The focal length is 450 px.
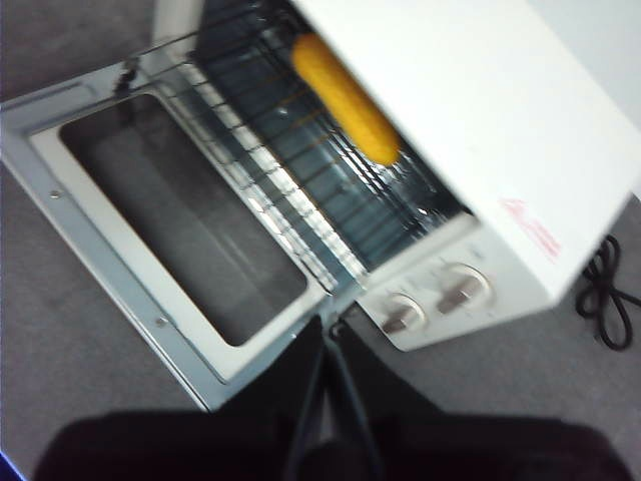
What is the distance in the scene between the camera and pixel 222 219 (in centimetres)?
42.2

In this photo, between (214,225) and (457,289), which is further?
(214,225)

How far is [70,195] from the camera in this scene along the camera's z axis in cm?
33.4

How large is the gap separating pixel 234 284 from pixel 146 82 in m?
0.193

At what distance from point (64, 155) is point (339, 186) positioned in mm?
245

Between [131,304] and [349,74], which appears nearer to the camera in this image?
[131,304]

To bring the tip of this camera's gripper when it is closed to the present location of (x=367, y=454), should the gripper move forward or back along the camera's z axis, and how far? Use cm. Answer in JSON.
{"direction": "back", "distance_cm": 5.7}

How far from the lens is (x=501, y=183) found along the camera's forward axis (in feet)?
0.917

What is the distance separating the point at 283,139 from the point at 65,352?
270mm

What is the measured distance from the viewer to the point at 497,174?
28.1 centimetres

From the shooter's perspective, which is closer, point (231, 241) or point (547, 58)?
point (547, 58)

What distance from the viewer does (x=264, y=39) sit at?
0.475 metres

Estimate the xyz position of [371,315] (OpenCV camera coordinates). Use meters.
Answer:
(0.039, 0.070, 0.410)

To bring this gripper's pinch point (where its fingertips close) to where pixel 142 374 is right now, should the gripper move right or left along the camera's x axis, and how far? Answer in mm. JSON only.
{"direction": "left", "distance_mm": 142}

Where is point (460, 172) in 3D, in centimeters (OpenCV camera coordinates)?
(7.9, -3.9, 27.0)

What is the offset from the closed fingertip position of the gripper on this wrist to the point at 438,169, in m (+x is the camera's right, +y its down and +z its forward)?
(0.065, -0.067, 0.135)

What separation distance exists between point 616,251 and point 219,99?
51.2cm

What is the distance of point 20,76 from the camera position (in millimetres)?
393

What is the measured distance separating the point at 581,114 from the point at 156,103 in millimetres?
362

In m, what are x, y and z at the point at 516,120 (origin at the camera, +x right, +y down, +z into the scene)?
(0.127, -0.080, 0.307)

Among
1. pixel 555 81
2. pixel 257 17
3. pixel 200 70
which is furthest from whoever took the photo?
pixel 257 17

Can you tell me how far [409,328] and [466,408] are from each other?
0.138 m

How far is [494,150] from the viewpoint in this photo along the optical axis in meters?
0.288

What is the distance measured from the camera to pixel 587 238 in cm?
29.4

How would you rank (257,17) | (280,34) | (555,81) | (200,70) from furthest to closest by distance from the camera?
1. (280,34)
2. (257,17)
3. (200,70)
4. (555,81)

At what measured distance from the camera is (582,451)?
0.176ft

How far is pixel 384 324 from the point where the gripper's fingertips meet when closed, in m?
0.265
